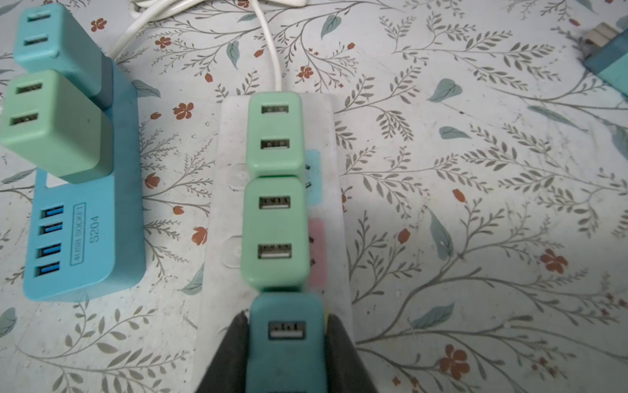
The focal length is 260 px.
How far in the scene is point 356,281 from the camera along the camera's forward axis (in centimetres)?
16.9

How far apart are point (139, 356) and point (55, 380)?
4.7cm

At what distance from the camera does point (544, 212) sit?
0.194 metres

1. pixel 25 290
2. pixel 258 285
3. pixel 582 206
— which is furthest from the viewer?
pixel 582 206

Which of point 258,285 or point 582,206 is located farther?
point 582,206

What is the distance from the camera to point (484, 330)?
0.545 ft

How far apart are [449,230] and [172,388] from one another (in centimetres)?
19.1

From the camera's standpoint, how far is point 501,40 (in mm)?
247

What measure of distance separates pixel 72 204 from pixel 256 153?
0.407ft

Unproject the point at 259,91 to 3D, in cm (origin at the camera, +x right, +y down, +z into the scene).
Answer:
(-4.8, -8.4, 21.3)

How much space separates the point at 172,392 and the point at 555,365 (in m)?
0.213

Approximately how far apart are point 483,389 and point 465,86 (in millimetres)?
201

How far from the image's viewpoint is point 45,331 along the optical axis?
145mm

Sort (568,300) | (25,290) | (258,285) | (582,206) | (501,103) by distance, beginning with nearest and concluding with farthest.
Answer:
1. (258,285)
2. (25,290)
3. (568,300)
4. (582,206)
5. (501,103)

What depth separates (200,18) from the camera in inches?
9.34

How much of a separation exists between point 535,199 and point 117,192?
10.91 inches

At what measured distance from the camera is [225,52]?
22.5cm

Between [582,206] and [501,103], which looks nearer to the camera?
[582,206]

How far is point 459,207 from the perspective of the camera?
19.0cm

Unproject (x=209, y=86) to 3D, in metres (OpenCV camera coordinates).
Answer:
(-0.092, -0.089, 0.211)

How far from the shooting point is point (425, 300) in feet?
0.554

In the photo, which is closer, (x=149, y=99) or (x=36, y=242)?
(x=36, y=242)

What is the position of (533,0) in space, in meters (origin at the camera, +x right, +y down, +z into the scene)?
(0.213, -0.180, 0.267)
